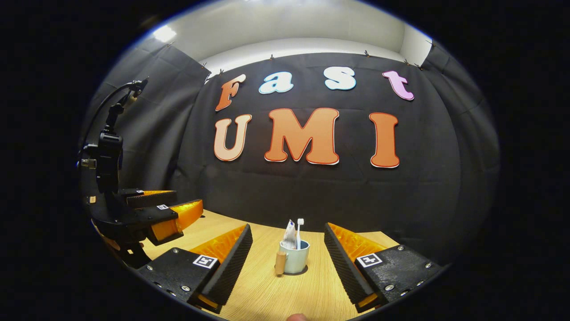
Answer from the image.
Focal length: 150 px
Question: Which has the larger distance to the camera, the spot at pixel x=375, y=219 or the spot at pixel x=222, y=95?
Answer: spot at pixel x=222, y=95

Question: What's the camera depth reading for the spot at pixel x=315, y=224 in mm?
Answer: 639

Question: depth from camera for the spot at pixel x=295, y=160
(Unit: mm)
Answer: 676

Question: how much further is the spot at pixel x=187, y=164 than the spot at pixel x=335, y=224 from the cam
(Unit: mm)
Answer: 222

